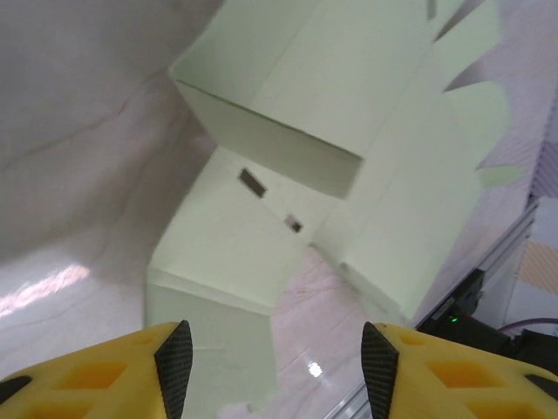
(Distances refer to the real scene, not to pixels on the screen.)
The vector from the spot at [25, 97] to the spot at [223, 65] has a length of 6.5 cm.
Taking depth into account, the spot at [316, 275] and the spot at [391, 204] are 8.0 cm apart.
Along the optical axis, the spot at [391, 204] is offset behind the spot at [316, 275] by 3.3 cm.
